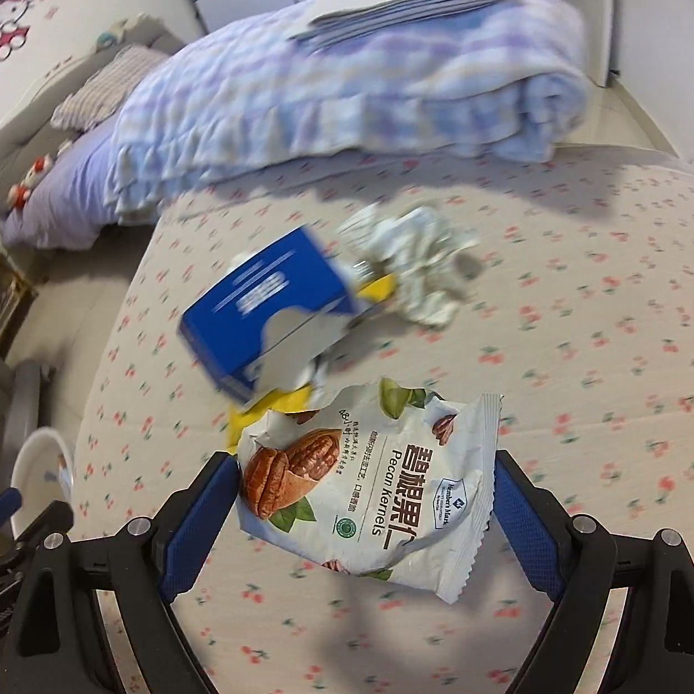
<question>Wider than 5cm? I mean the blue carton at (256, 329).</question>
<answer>yes</answer>
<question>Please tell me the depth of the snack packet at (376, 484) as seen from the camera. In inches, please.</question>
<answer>Roughly 4.0in.</answer>
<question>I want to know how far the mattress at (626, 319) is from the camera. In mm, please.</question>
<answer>It's 196mm away.</answer>
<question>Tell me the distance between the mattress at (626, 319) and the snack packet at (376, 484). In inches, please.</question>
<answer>It comes to 8.8in.</answer>
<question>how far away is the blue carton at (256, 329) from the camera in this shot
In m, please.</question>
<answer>That's 0.185m.</answer>
